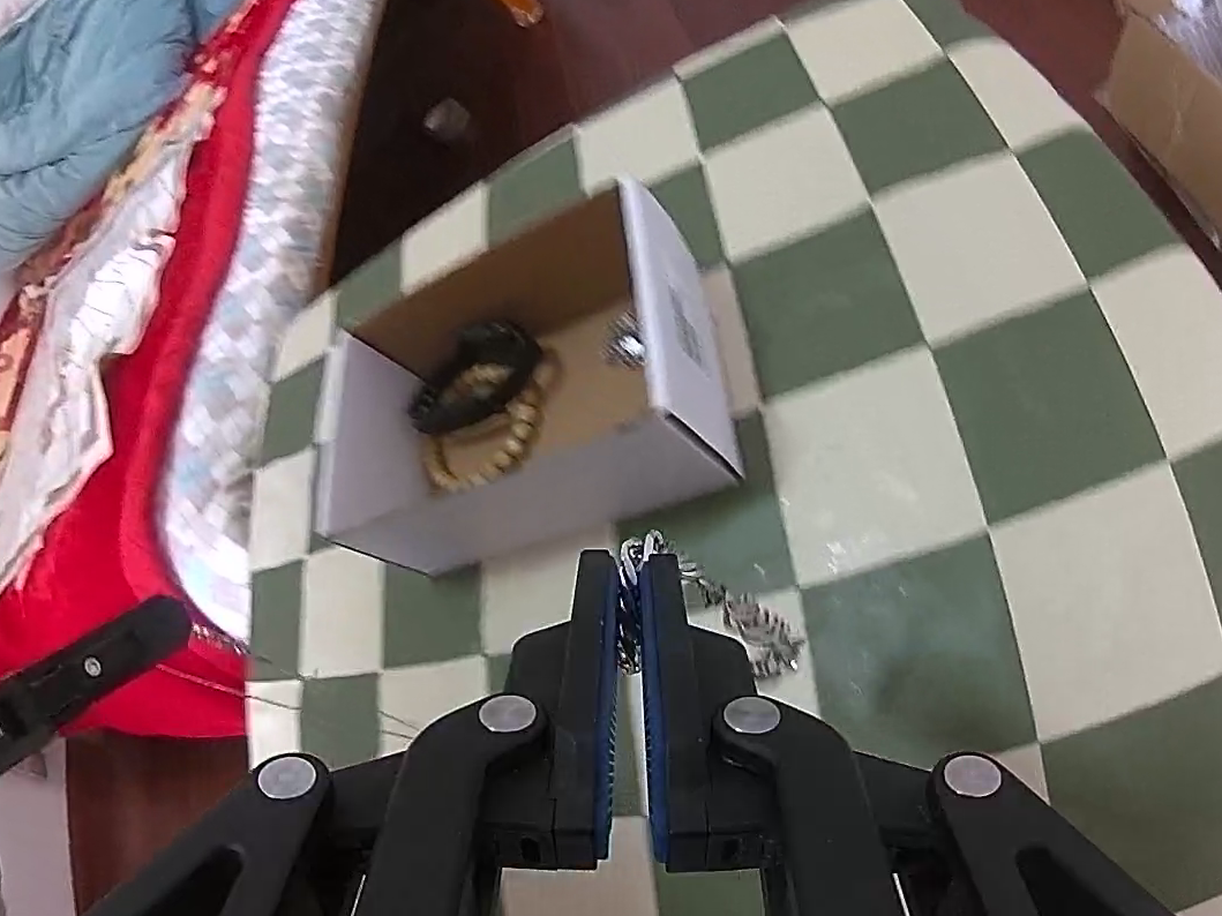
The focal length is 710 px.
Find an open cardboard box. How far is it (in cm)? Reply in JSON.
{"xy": [390, 519], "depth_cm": 28.2}
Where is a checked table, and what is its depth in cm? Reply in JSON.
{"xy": [1036, 415], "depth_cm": 23.1}
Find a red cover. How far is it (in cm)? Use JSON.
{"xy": [55, 531], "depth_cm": 53.1}
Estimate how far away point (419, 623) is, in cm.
33.7
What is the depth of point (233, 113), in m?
0.802
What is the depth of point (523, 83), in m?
1.369
